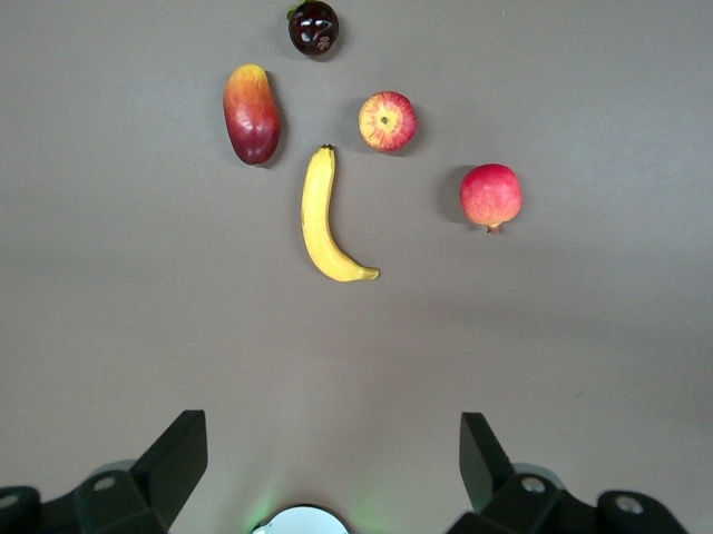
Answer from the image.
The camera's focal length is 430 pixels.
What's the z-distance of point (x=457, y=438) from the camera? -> 26.5 in
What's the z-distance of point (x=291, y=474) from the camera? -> 27.8 in
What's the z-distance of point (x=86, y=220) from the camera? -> 24.6 in
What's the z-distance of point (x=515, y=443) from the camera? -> 26.3 in
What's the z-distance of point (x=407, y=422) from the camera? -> 26.4 in
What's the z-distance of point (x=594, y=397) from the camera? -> 25.4 in
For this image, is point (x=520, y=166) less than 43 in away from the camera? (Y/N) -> Y
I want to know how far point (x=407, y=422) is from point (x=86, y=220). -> 22.3 in
